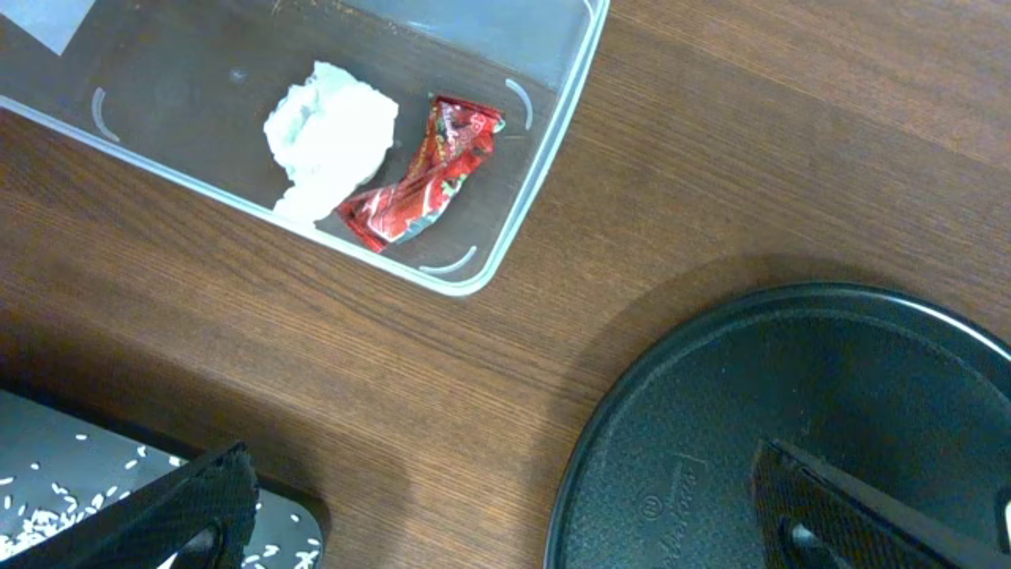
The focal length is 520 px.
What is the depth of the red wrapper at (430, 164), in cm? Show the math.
Physical span: about 11.1 cm
Opposite edges: (363, 240), (483, 106)
Apparent span = sqrt((483 - 363)^2 + (240 - 106)^2) = 180 px
Depth = focal length * physical span / apparent span = 520 * 11.1 / 180 = 32.1 cm
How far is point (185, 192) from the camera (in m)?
0.328
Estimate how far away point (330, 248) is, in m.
0.327
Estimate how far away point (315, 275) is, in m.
0.323
